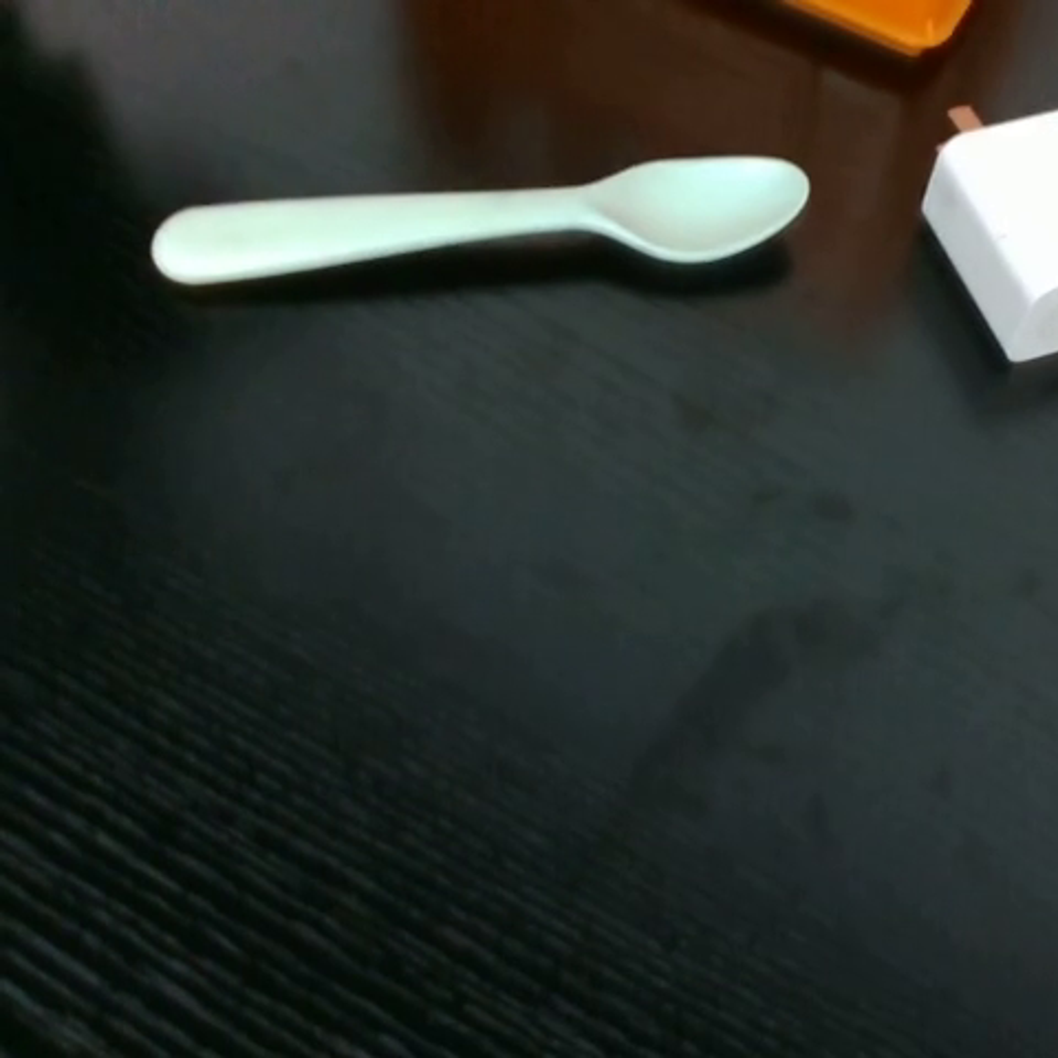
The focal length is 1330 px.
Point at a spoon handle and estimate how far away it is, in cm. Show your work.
Position in the image: (243, 241)
Edges: (152, 250), (586, 207)
Span in the image = sqrt((586 - 152)**2 + (250 - 207)**2) = 436 px
Physical span ~ 10.5 cm
Depth = focal length * physical span / span in the image = 1330 * 10.5 / 436 = 32.0 cm
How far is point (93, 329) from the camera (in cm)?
31.5
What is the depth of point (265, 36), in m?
0.37
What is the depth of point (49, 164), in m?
0.34
